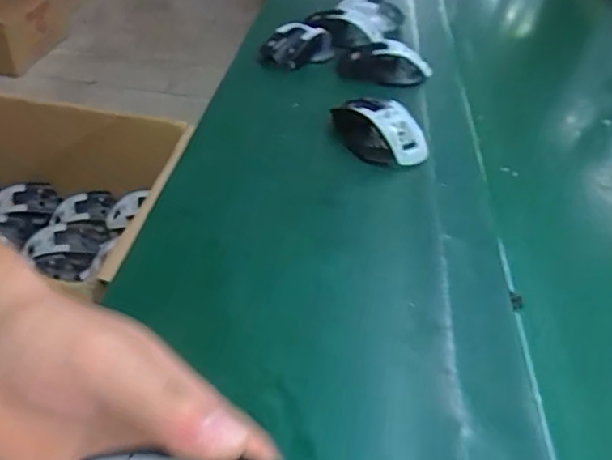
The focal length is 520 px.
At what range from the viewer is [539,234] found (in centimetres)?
131.6

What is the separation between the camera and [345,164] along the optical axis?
51.0cm

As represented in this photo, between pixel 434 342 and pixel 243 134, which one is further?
pixel 243 134

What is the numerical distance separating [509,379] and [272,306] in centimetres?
16.9

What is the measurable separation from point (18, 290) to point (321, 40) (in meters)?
0.516

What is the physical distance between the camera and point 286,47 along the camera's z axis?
65.1 cm

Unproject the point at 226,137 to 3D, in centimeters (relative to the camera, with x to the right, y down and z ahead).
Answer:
(-8.3, -9.7, 53.9)

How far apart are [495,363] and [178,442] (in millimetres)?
232

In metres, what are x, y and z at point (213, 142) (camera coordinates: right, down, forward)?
(-0.094, -0.089, 0.528)

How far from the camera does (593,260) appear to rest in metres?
1.281

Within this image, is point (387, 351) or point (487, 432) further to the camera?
point (387, 351)

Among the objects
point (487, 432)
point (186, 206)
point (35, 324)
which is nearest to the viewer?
point (35, 324)

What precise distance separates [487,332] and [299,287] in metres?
0.139

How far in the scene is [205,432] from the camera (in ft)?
0.603

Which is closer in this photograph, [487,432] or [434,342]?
[487,432]

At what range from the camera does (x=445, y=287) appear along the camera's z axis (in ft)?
1.268

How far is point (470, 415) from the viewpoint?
1.024ft

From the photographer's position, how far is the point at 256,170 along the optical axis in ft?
1.675

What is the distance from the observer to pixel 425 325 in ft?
1.181

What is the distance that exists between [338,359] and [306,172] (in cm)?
22.7

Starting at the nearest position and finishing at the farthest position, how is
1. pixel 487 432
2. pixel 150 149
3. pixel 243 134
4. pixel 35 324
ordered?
1. pixel 35 324
2. pixel 487 432
3. pixel 243 134
4. pixel 150 149

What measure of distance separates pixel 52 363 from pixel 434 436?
0.212 m

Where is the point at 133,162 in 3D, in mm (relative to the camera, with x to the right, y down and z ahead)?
(-268, -105, 806)
